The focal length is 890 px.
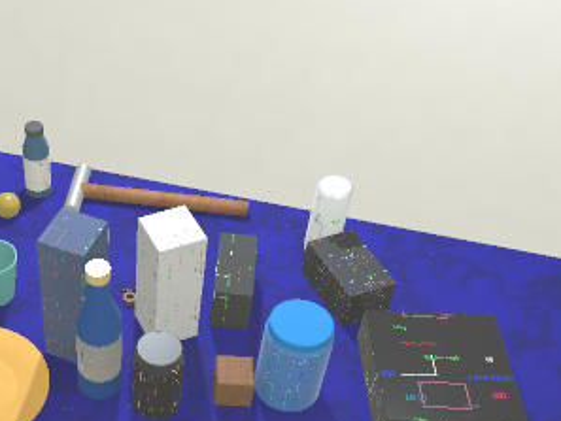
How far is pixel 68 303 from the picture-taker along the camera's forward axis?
1144mm

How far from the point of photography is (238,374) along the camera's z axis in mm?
1195

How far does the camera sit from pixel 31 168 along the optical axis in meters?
1.44

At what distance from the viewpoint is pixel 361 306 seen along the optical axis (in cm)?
133.9

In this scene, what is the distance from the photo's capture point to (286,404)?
1205 millimetres

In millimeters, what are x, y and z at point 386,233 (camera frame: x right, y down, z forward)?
(165, 40, 1518)

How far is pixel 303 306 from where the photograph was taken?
1179mm

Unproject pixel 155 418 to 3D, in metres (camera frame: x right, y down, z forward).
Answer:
(-0.162, 0.278, 1.168)

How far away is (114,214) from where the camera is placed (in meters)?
1.47

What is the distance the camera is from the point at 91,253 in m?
1.10

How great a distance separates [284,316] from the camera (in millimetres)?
1162
